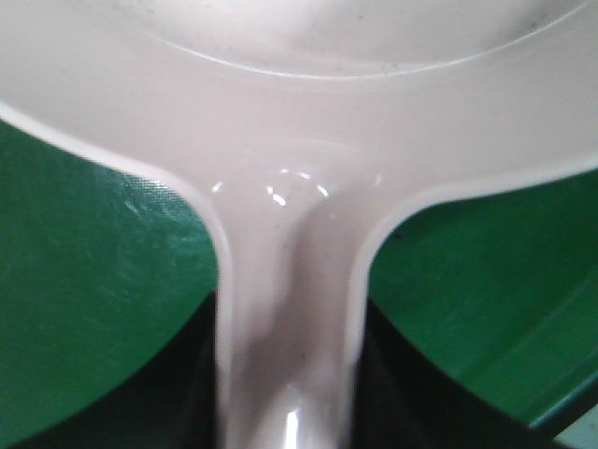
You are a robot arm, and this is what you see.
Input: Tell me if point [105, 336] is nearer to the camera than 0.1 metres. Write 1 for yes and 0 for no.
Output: 0
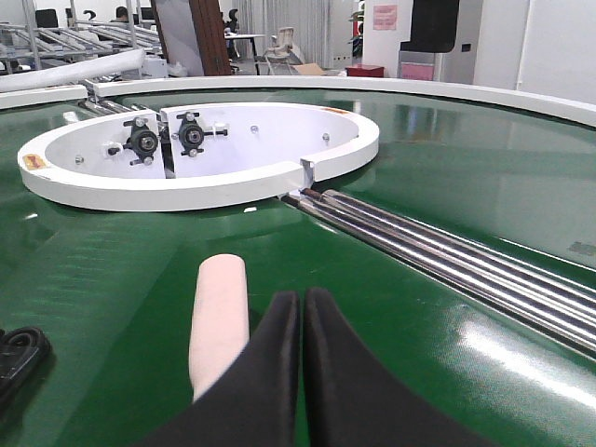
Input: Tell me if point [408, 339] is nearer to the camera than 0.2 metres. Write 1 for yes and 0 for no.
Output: 0
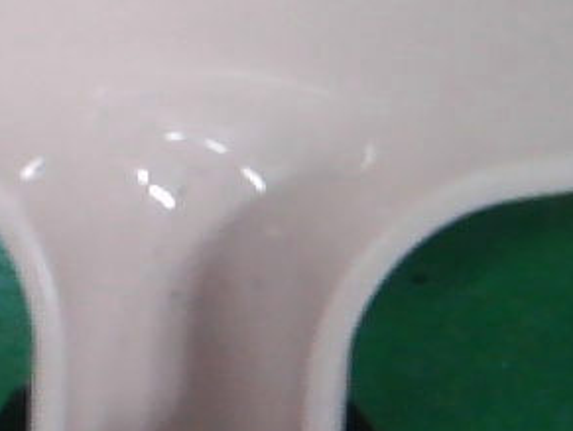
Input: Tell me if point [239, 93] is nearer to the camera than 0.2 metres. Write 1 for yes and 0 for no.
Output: 1
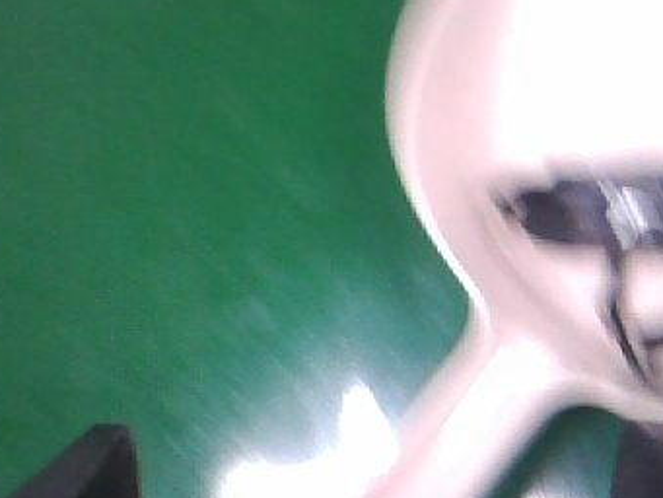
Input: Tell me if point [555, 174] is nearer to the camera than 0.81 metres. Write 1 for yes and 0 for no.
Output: 1
